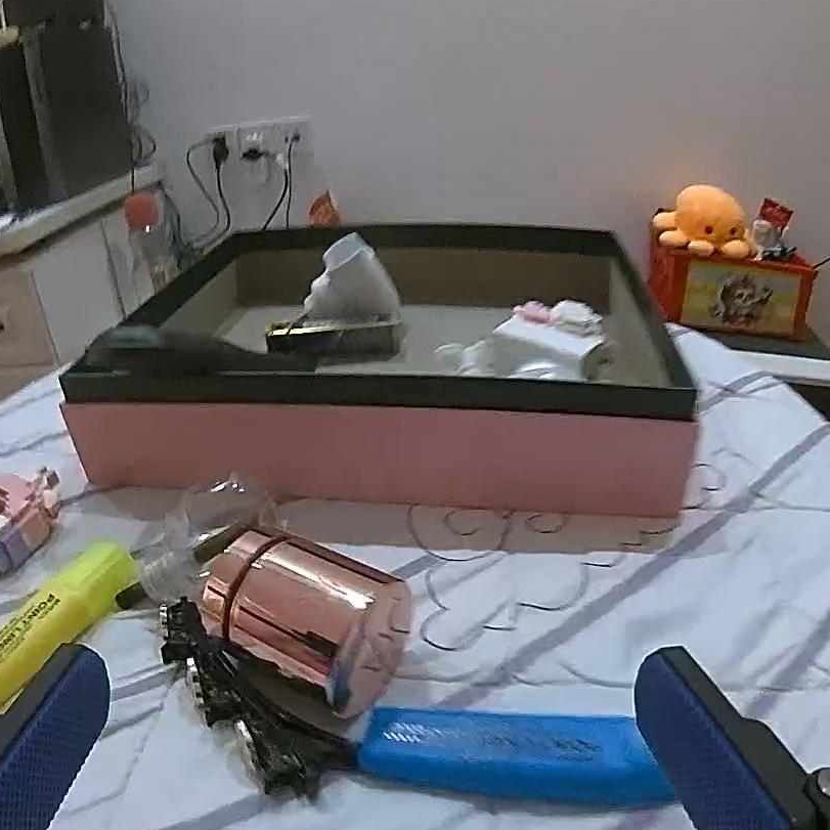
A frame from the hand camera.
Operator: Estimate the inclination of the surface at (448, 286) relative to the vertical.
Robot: 23°
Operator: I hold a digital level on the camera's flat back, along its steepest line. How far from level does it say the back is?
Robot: 59°
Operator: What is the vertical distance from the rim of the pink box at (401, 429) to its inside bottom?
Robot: 5.1 centimeters
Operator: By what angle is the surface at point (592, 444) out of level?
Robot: 88°
